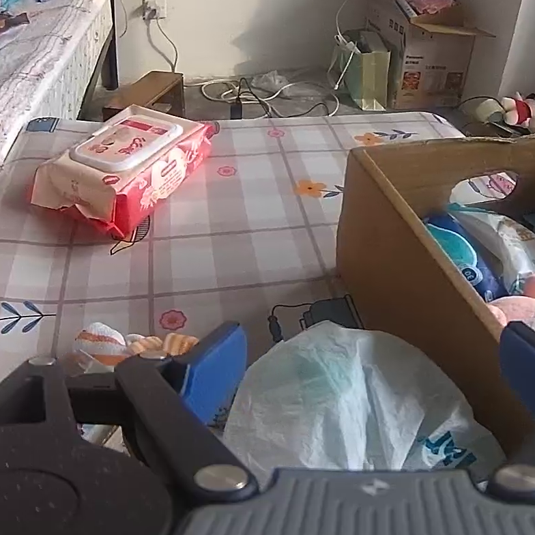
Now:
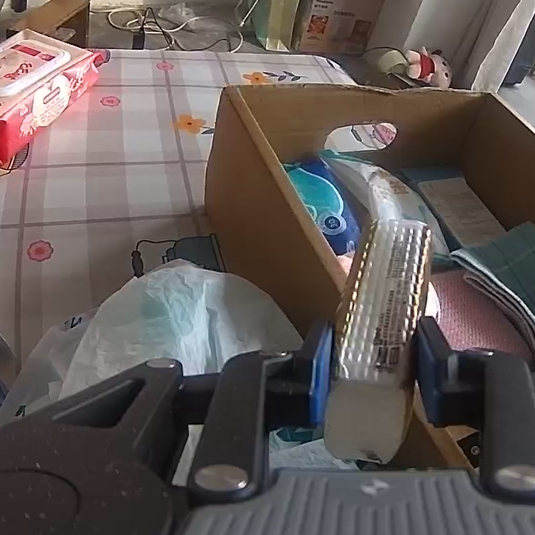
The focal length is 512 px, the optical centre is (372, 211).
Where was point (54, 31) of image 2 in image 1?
[152, 106]
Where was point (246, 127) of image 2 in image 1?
[379, 187]
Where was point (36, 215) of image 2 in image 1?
[165, 286]
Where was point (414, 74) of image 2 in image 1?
[512, 120]
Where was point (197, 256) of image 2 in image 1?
[337, 317]
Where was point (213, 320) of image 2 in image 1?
[369, 377]
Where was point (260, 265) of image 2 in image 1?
[403, 321]
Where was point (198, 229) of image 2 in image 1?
[333, 291]
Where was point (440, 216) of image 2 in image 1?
out of view
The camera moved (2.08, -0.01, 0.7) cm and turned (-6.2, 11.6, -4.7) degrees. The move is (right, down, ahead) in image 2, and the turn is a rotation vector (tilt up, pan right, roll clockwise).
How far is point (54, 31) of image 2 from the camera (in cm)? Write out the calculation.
In image 1: (152, 106)
Lens distortion: too large to triangulate
Estimated depth ≈ 116.0 cm
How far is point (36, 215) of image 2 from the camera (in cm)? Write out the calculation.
In image 1: (165, 286)
Lens distortion: too large to triangulate
Estimated depth ≈ 34.0 cm
